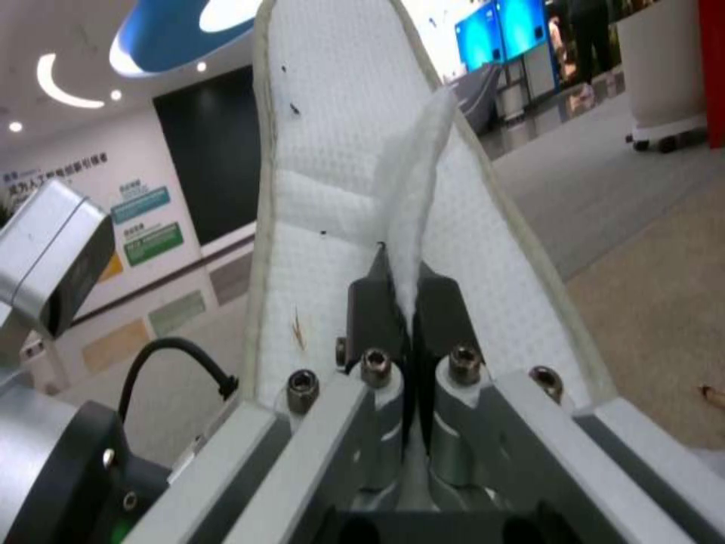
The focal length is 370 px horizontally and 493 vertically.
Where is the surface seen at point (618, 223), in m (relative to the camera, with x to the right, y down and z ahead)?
(0.782, -0.111, 1.082)

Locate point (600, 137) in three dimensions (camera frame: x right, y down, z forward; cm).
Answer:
(140.7, -59.7, 209.5)

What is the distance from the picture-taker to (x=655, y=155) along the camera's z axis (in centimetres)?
144.7

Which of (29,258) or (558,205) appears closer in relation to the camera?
(29,258)

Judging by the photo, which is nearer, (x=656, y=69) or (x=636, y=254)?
(x=636, y=254)

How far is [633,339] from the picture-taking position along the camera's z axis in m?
0.659

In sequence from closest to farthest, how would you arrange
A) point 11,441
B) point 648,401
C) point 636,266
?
1. point 11,441
2. point 648,401
3. point 636,266

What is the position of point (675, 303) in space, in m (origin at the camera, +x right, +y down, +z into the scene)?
(0.611, 0.046, 0.690)

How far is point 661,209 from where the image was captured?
3.382ft

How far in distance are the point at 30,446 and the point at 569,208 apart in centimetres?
156.7

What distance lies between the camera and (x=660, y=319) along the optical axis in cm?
67.1

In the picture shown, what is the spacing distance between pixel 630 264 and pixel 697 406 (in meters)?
0.442

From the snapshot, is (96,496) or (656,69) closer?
(96,496)

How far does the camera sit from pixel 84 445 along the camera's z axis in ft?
0.379

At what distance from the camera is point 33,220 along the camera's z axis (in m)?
0.127

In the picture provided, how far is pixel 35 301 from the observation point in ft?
0.407

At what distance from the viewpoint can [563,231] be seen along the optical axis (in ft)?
3.962

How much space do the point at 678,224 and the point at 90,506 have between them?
4.024 ft

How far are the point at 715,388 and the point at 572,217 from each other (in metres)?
0.846

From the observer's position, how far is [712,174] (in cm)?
108.1

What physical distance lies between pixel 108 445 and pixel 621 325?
2.765 feet

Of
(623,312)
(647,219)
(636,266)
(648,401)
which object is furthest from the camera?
(647,219)

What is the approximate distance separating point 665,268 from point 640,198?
47.9 centimetres
